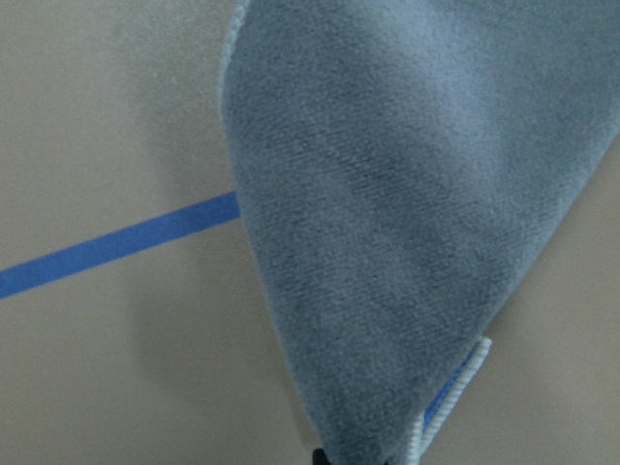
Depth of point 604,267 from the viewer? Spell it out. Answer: seventeen centimetres
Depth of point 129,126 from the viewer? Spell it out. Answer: seventeen centimetres
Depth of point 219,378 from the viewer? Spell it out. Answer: seventeen centimetres
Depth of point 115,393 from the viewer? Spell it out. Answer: seventeen centimetres
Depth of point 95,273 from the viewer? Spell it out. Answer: seventeen centimetres
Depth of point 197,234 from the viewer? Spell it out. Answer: seventeen centimetres
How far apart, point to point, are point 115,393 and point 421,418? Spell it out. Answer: eleven centimetres
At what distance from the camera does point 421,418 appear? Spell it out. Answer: fifteen centimetres
